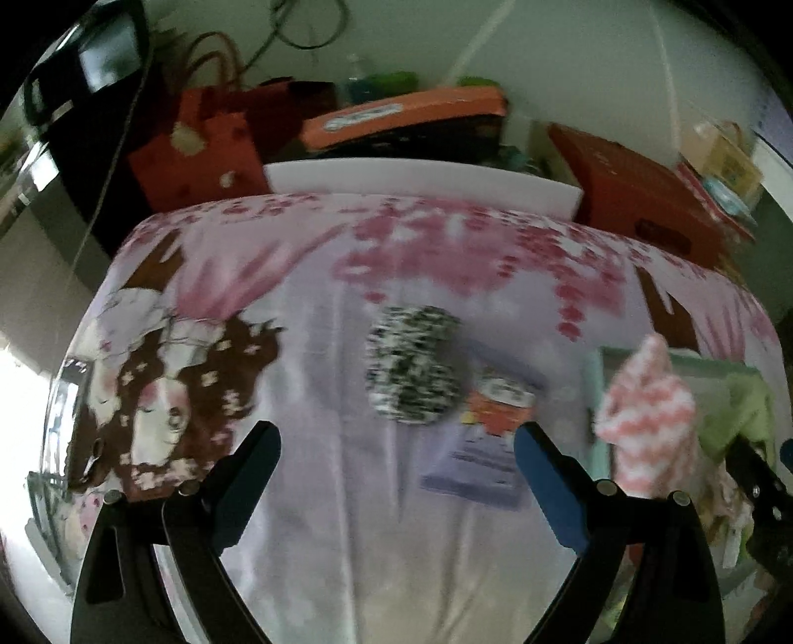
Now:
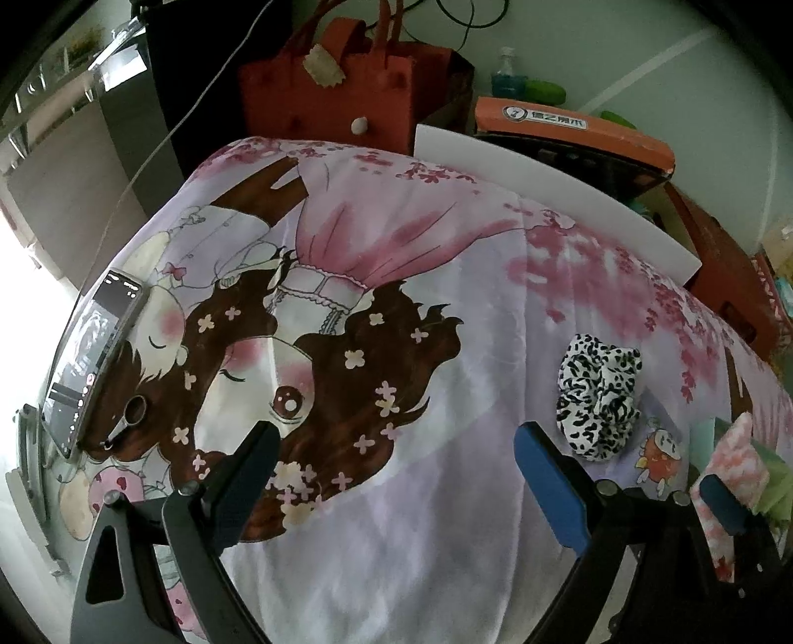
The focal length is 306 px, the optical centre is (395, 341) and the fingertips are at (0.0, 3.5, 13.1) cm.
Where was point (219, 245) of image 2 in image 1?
[129, 318]
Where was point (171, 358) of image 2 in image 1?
[112, 408]
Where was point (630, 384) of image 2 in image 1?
[422, 342]
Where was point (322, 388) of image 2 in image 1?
[193, 404]
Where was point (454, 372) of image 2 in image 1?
[276, 371]
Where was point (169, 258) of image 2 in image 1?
[101, 337]
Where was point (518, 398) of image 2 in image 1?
[329, 381]
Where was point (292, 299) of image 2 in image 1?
[174, 346]
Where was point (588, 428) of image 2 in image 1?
[389, 394]
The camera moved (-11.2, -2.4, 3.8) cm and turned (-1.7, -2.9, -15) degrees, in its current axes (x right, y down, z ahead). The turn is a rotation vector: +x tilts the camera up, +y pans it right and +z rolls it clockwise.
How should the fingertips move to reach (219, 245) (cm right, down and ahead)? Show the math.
In image 1: (129, 318)
Lens distortion: too large to triangulate
Estimated depth ≈ 20.6 cm
Right of the camera ≈ -14.0 cm
Down from the camera ≈ -7.6 cm
Offset = (right, down, depth) - fingertips = (-14.0, -7.6, 20.6) - (0.0, 3.5, 13.1) = (-14.0, -11.1, 7.5) cm
Is that point where the fingertips would close? no
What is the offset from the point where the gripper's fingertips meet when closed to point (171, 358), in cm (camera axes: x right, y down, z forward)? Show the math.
In image 1: (112, 408)
Lens distortion: too large to triangulate
Estimated depth ≈ 16.3 cm
Right of the camera ≈ -14.8 cm
Down from the camera ≈ 1.2 cm
Offset = (right, down, depth) - fingertips = (-14.8, 1.2, 16.3) - (0.0, 3.5, 13.1) = (-14.8, -2.3, 3.2) cm
Is that point where the fingertips would close? no
